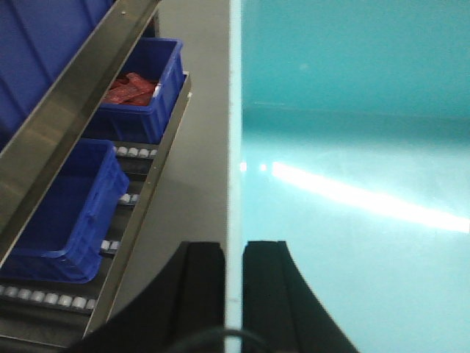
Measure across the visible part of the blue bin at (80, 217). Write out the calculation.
True size ≈ 32.3 cm
Opposite edges: (43, 279), (115, 159)
Apparent size = sqrt((115 - 43)^2 + (279 - 159)^2) = 140 px
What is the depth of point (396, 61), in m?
0.230
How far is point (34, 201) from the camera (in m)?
0.518
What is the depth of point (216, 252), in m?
0.104
